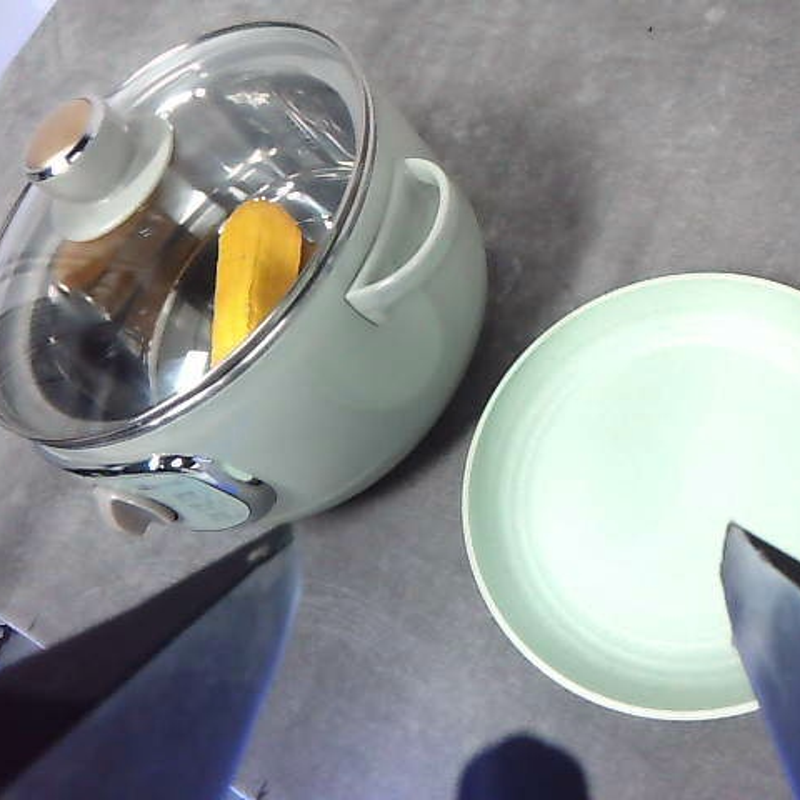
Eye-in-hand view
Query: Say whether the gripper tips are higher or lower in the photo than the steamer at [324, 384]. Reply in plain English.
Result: The gripper tips are lower in the photo.
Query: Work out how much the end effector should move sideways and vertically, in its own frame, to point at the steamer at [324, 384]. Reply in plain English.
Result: Move the gripper 3.2 in to the left and 1.5 in down.
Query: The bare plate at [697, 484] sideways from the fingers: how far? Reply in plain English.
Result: Probably 3.3 in to the right.
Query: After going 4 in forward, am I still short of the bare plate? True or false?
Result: True
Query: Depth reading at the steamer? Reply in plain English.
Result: 12.8 in or so.
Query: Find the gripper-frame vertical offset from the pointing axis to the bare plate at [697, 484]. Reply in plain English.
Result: It's 3.4 in down.
